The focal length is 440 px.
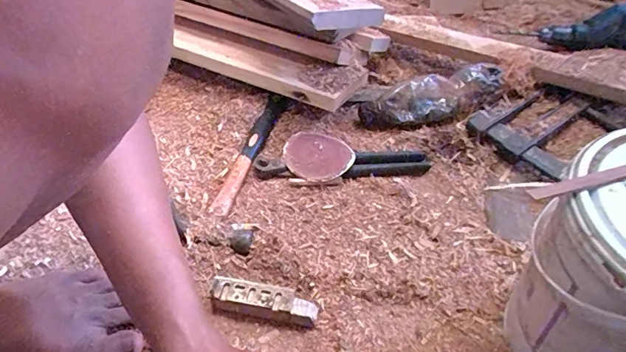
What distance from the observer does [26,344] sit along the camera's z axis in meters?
0.384

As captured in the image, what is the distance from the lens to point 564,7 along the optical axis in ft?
2.914

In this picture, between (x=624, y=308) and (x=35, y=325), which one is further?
(x=35, y=325)

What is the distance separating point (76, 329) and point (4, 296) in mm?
70

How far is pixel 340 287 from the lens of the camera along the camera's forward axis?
0.470 metres

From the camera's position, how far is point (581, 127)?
64.4cm

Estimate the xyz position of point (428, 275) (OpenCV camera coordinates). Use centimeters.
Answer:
(12.6, 10.8, 48.3)

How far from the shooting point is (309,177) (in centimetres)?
57.1

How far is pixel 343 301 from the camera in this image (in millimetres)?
460

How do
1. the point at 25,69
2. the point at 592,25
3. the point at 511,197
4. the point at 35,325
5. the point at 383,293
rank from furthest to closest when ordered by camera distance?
the point at 592,25, the point at 511,197, the point at 383,293, the point at 35,325, the point at 25,69

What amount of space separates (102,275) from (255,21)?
427mm

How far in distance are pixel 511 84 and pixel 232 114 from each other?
1.402 ft

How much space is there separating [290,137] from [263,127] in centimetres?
5.2

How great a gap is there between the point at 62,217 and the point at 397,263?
39.7 cm

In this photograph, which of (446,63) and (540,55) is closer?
(540,55)

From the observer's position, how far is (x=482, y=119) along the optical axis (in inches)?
26.26

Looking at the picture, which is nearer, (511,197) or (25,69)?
(25,69)

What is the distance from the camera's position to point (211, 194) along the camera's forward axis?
1.846 ft

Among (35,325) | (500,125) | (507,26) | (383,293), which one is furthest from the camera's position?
(507,26)

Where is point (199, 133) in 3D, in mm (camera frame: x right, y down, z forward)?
(-164, -61, 641)

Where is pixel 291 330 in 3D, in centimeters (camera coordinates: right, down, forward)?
(-2.1, 15.4, 44.2)

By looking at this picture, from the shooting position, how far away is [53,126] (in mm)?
154

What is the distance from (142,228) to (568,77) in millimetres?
677
